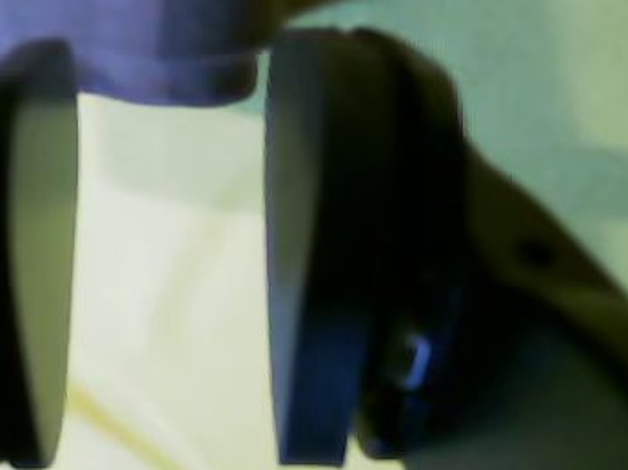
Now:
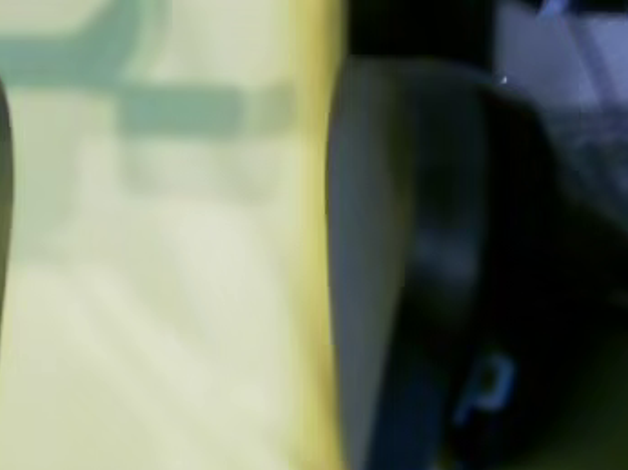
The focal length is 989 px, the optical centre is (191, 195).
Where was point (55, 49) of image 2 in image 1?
out of view
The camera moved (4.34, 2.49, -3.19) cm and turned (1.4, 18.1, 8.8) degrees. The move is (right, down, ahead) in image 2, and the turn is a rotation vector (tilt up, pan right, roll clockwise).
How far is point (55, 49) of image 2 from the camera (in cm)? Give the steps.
Same point in image 1: out of view, so can't triangulate
Depth ~ 19.6 cm
